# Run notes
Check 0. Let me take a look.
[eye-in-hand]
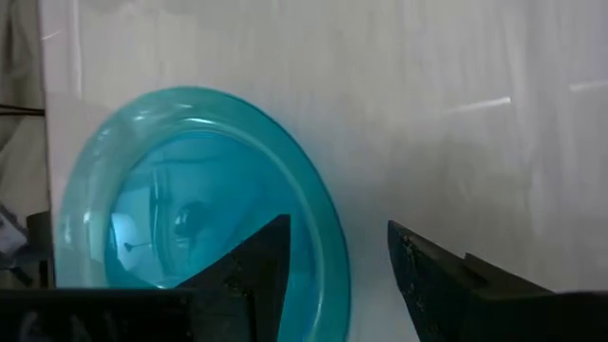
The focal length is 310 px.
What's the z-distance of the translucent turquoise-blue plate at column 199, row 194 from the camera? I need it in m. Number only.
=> 0.156
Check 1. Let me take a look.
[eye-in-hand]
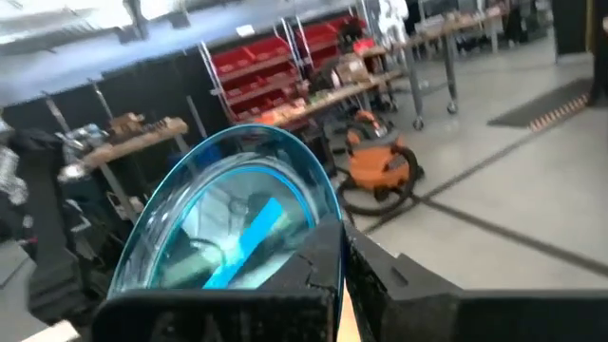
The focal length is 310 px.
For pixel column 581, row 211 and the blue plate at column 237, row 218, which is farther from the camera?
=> pixel column 581, row 211
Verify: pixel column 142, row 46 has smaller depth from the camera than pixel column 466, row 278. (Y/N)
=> N.
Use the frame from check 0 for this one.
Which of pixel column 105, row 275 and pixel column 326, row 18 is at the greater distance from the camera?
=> pixel column 105, row 275
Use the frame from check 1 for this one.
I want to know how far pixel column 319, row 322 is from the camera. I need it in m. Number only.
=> 0.037
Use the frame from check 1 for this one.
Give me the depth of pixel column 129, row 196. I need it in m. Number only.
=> 2.381
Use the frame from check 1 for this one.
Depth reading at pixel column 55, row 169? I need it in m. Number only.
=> 0.522
